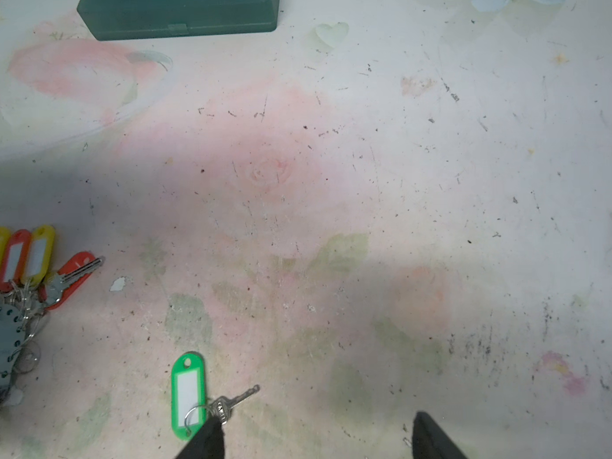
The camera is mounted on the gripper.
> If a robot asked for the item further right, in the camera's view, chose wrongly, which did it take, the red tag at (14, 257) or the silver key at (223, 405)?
The red tag
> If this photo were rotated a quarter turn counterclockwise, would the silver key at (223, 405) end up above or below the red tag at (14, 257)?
Above
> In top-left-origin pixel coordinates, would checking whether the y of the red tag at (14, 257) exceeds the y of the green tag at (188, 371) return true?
No
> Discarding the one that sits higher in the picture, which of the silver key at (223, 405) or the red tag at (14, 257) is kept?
The silver key
